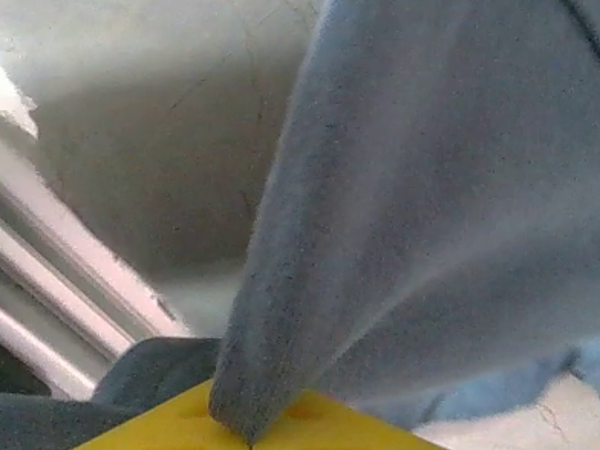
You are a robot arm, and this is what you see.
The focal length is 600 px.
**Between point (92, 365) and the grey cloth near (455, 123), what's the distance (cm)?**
Close to 13.7 centimetres.

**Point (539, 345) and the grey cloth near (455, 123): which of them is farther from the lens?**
That would be point (539, 345).

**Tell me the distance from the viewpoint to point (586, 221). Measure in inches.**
I'd estimate 7.8 inches.

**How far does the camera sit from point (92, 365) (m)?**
It's 0.197 metres away.

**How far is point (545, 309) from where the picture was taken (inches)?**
8.2 inches, roughly.

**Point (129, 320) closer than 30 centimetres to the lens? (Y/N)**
Y

